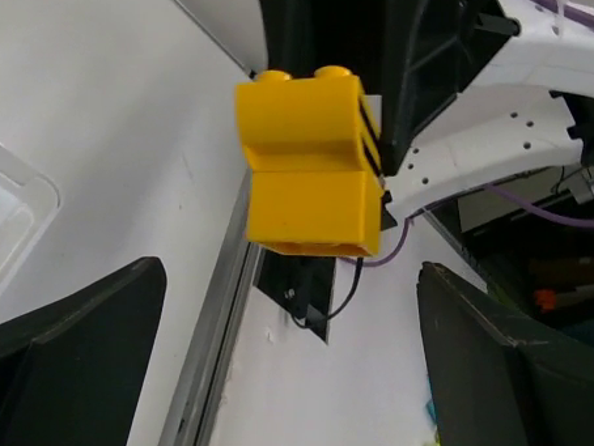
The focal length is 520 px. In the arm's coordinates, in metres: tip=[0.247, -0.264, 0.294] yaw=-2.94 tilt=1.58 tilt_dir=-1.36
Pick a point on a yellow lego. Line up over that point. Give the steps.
Yellow lego: pixel (309, 131)
Spot straight below the gripper: (284, 272)
Gap right in the picture ≈ -0.026 m (measured parallel to the ground, though from here the point appears right of the landing spot)
Gap up in the picture ≈ 0.014 m
Picture right, in the arm's axes = (cos(yaw), sin(yaw)) = (cos(-2.94), sin(-2.94)) = (-0.980, -0.200)
Picture up, in the arm's axes = (-sin(yaw), cos(yaw)) = (0.200, -0.980)
Move = gap right · picture right + gap up · picture up = -0.026 · (-0.980, -0.200) + 0.014 · (0.200, -0.980) = (0.028, -0.009) m
Goal = tip + move = (0.247, -0.264) + (0.028, -0.009) = (0.275, -0.273) m
Length of the move = √(0.028² + (-0.009)²) = 0.029 m
Already lined up (within 0.02 m)? 0.029 ≥ 0.02, so no
